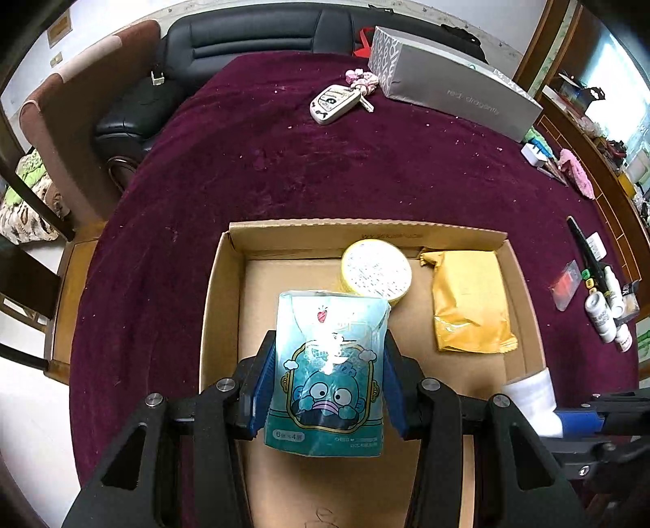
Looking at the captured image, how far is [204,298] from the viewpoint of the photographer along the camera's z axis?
5.75 inches

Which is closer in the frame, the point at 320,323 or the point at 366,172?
the point at 320,323

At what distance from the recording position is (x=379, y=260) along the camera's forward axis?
13.5 cm

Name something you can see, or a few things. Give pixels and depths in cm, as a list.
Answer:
- brown cardboard box [219,293]: 12.4 cm
- flat yellow packet [466,305]: 13.9 cm
- yellow round tub [375,269]: 13.2 cm
- blue-green packet [329,373]: 9.6 cm

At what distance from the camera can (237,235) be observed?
0.445 ft

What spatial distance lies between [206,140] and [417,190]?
216mm

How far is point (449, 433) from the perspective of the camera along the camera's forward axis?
5.3 cm

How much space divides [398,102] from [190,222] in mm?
325

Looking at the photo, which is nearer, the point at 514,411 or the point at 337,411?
the point at 514,411

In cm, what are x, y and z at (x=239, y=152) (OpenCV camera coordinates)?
(-8.2, -11.7, 20.6)

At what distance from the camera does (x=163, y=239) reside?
15.7cm

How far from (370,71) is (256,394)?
1.686ft

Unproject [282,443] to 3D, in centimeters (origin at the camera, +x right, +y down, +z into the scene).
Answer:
(-1.8, 7.1, 8.7)

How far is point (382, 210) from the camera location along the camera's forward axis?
7.75 inches

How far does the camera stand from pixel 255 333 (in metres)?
0.143

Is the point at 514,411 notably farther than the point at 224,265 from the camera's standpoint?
No

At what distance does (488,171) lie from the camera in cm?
25.3

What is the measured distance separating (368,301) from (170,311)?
0.406ft
